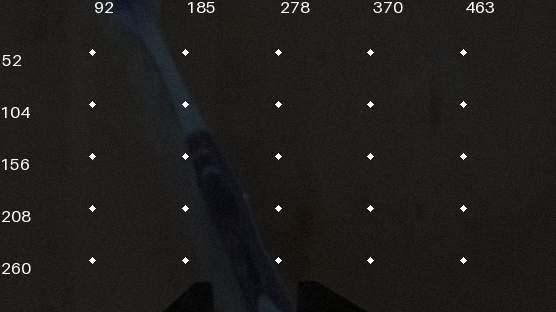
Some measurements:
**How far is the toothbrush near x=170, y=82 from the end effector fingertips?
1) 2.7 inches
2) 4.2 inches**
1) 2.7 inches

